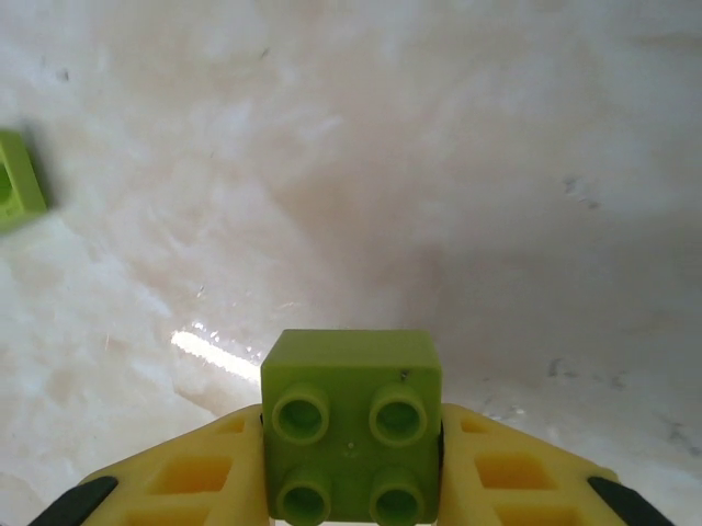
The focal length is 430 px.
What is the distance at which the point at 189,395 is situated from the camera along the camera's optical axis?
0.501 feet

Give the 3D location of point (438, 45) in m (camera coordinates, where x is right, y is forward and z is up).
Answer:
(0.026, 0.130, 0.068)

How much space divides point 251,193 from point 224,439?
0.294 feet

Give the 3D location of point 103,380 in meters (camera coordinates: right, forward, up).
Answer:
(-0.092, 0.159, -0.042)

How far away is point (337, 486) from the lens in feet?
0.258

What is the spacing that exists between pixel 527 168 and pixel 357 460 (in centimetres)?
9.6

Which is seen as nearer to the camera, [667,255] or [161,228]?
[667,255]

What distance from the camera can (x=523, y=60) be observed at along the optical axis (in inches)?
4.96

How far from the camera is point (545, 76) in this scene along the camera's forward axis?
0.125 m

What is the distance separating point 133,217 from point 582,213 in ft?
0.487

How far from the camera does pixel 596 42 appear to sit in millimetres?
122

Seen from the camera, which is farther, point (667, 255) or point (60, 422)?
point (60, 422)

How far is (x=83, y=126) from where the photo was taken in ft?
0.509

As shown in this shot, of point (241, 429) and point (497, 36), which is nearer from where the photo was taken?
point (241, 429)

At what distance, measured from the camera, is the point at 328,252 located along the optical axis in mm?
141

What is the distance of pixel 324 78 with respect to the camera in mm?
138

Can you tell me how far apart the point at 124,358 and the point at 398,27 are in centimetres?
14.7

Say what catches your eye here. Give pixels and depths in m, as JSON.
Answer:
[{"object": "square lime green lego", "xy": [351, 425], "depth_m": 0.077}]
